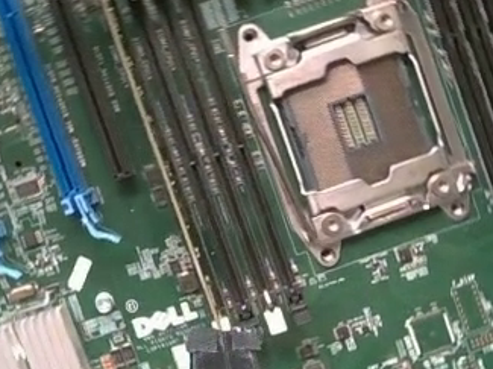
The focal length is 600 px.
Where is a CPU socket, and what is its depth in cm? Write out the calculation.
Position in the image: (345, 93)
Opposite edges: (321, 24), (390, 220)
Apparent size = sqrt((390 - 321)**2 + (220 - 24)**2) = 208 px
True size ~ 8.3 cm
Distance from the camera = focal length * true size / apparent size = 600 * 8.3 / 208 = 23.9 cm
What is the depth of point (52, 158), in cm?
23.6
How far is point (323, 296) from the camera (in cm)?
24.5
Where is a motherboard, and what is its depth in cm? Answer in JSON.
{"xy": [167, 88], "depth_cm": 23.8}
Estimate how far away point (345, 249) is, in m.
0.244
